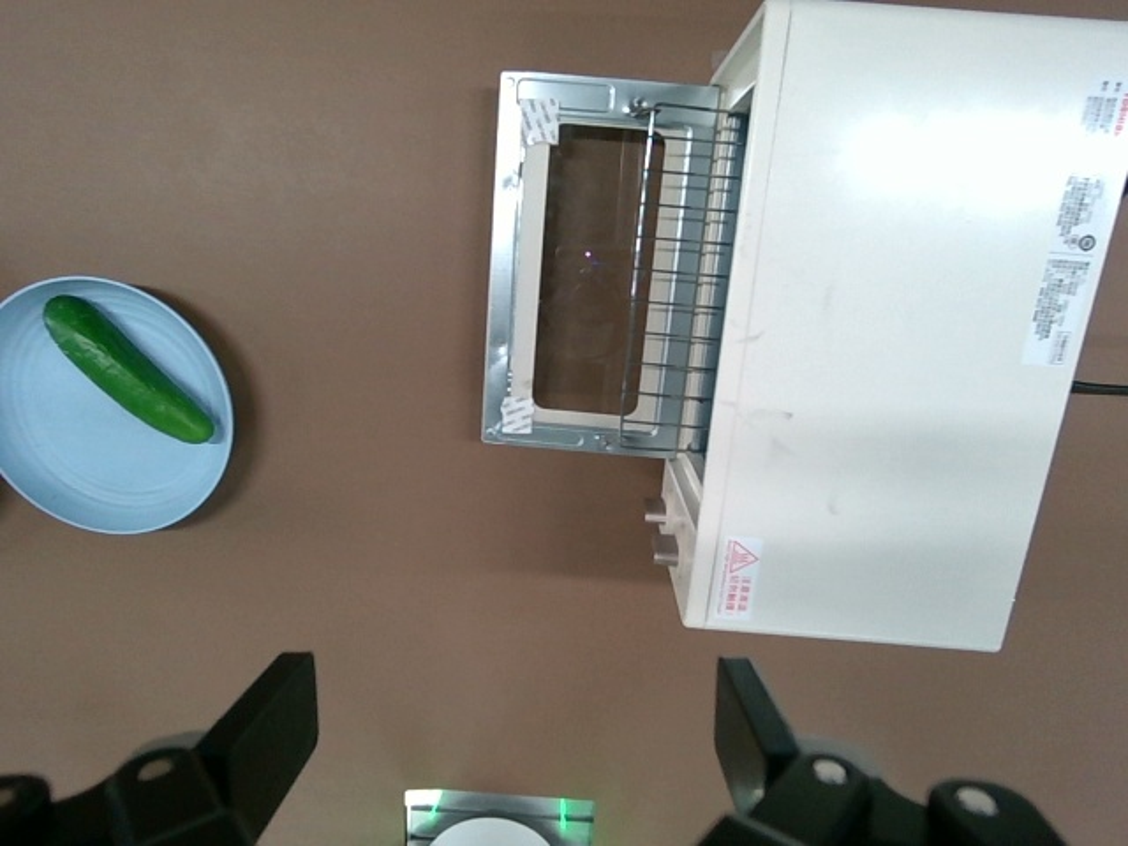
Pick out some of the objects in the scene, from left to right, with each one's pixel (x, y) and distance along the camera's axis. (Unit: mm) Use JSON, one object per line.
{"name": "light blue plate", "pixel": [66, 446], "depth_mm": 603}
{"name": "green cucumber", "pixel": [96, 346], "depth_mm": 549}
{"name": "white toaster oven", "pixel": [843, 282], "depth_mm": 368}

